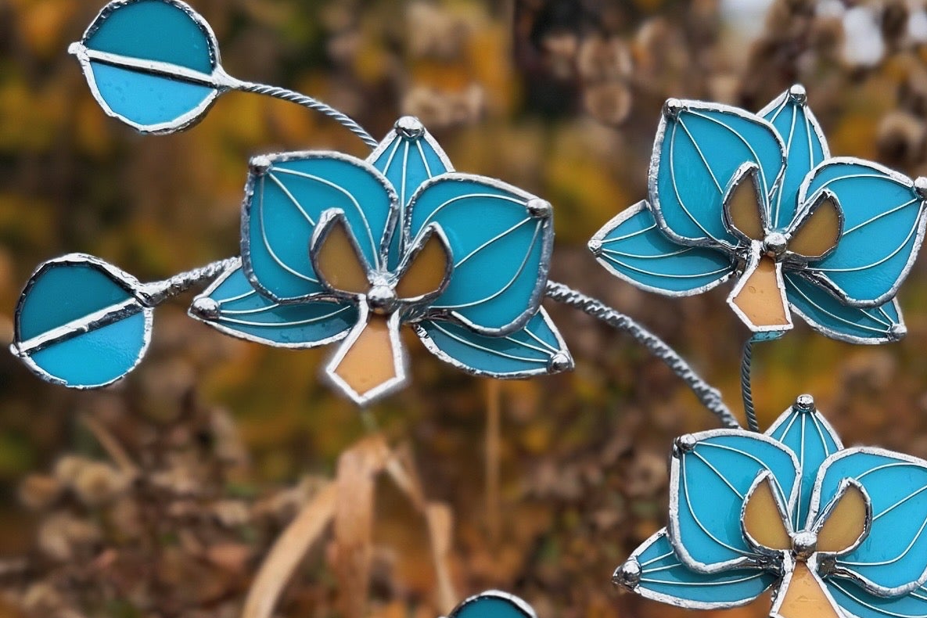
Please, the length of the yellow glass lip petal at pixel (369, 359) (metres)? 0.024 metres
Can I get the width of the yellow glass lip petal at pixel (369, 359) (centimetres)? 1.7 centimetres
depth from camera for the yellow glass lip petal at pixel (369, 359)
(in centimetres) 44.3 centimetres
